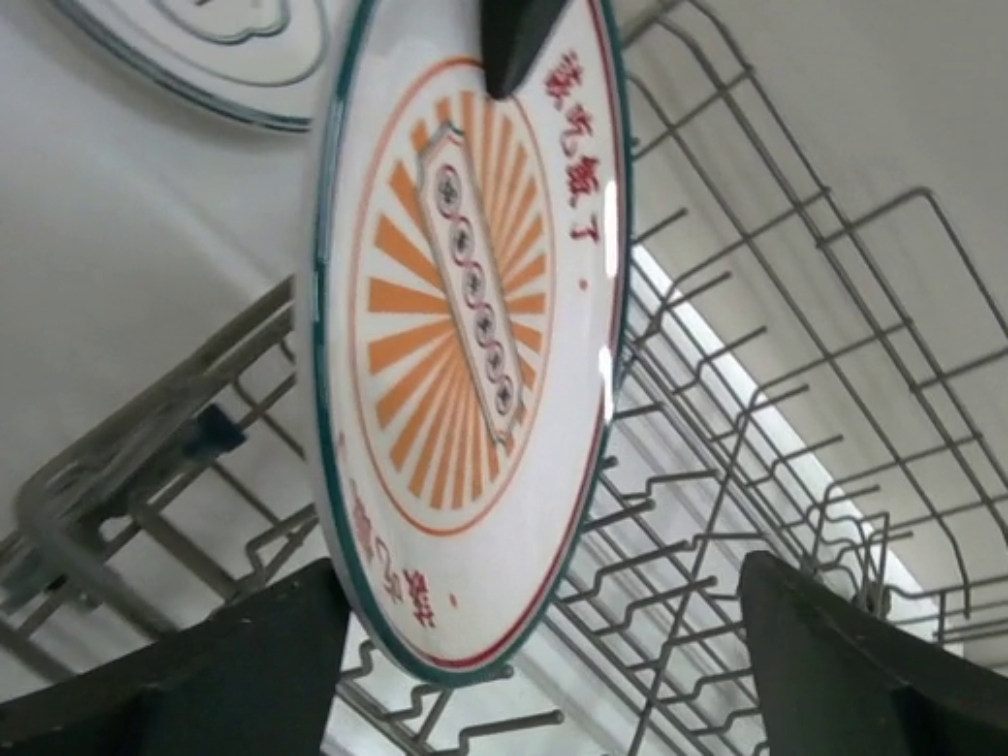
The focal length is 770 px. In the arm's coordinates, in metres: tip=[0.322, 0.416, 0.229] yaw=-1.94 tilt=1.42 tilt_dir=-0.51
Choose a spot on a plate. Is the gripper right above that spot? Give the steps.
Plate: pixel (464, 309)
Going straight down, the gripper lands at: (432, 615)
Gap right in the picture: about -0.009 m, after correcting for the viewing angle (in raw pixels, the point is right of the landing spot)
Gap up in the picture: about 0.075 m
Picture right, in the arm's axes = (cos(yaw), sin(yaw)) = (cos(-1.94), sin(-1.94)) = (-0.361, -0.933)
Picture up, in the arm's axes = (-sin(yaw), cos(yaw)) = (0.933, -0.361)
Move = gap right * picture right + gap up * picture up = -0.009 * (-0.361, -0.933) + 0.075 * (0.933, -0.361) = (0.073, -0.019) m
Target = tip + move = (0.322, 0.416) + (0.073, -0.019) = (0.395, 0.397) m
Distance to move = sqrt(0.073^2 + (-0.019)^2) = 0.075 m
Lined up (within 0.02 m)? 0.075 >= 0.02, so no
